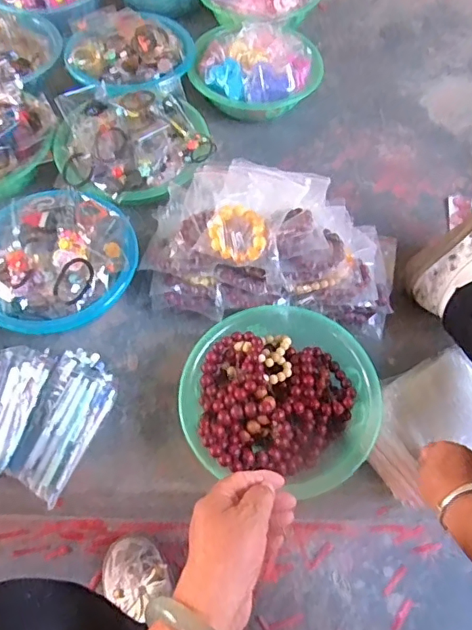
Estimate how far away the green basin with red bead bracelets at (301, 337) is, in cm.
65.2
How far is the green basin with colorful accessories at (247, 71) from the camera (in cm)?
94.1
